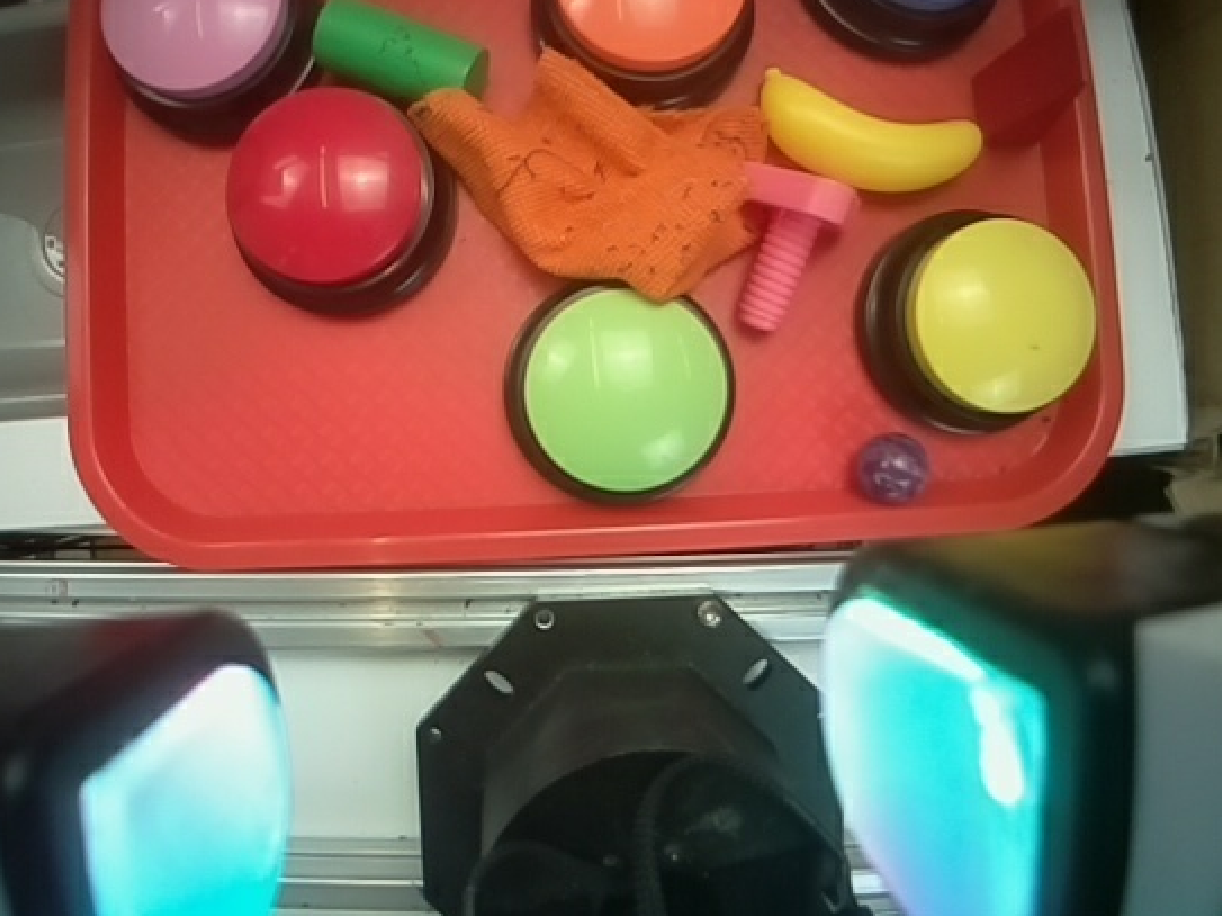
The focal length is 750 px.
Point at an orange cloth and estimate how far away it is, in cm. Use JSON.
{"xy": [597, 174], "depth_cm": 26.6}
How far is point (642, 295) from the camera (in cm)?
25.4
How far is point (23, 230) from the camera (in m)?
0.282
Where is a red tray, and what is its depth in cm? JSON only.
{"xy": [331, 487], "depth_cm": 28.1}
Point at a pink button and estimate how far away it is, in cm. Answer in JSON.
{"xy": [196, 12], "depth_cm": 25.2}
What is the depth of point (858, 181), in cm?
27.8
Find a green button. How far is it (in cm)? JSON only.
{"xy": [622, 388], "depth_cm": 25.5}
